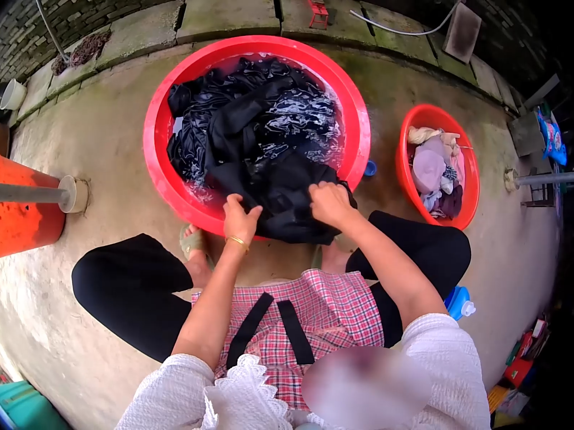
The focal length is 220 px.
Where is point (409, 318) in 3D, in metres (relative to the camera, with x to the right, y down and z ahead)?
(0.192, 0.159, 0.278)

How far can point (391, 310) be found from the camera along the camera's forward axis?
34.3 centimetres

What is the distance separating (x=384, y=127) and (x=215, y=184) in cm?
74.0

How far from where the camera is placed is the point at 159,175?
549 millimetres

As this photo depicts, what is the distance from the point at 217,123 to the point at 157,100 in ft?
0.761

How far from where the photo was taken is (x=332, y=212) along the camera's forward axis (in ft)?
1.445

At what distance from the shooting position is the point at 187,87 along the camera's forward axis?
581 mm

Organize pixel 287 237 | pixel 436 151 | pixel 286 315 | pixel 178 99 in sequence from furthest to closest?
pixel 436 151
pixel 178 99
pixel 287 237
pixel 286 315

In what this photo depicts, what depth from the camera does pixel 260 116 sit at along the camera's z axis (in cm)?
65.4

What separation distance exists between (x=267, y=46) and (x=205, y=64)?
0.813ft

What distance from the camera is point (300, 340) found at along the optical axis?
14.00 inches

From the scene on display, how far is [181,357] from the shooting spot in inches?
9.35

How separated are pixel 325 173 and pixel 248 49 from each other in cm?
57.7

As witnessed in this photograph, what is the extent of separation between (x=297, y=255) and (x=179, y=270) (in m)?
0.404

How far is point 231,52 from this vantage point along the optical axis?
65.1cm

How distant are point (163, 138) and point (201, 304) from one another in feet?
1.789

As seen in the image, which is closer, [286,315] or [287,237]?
[286,315]

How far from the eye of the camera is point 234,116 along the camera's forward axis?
611 mm

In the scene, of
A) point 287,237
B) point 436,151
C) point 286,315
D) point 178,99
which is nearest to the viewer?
point 286,315

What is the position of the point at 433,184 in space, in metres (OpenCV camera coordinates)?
(0.571, -0.117, 0.715)

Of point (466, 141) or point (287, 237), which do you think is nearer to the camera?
point (287, 237)

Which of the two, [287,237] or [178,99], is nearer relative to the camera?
[287,237]

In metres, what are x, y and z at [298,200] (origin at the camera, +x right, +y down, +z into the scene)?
(0.029, -0.035, 0.558)
